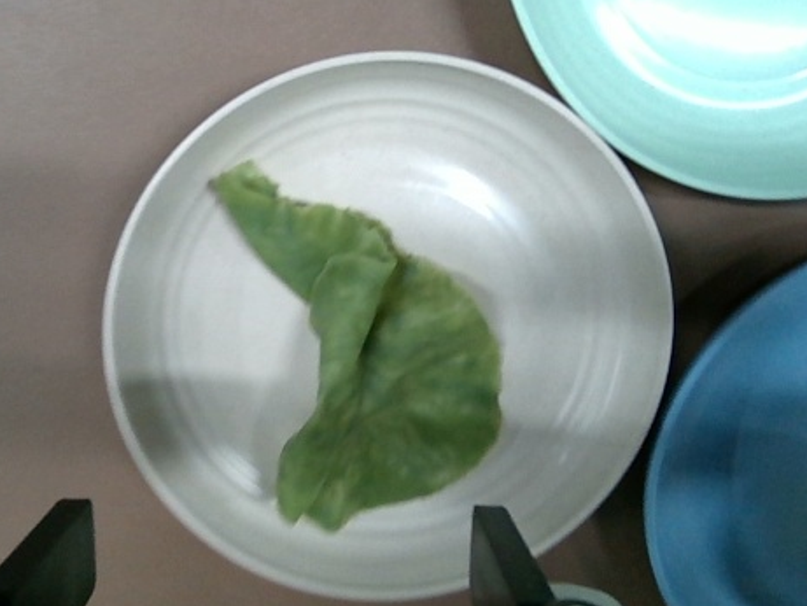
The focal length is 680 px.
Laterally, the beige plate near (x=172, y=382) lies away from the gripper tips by 5 cm to the left.
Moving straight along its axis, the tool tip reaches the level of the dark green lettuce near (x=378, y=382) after 8 cm.
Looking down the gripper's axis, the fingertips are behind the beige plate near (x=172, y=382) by 9 cm.
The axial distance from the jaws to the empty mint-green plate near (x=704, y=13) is 8 cm.
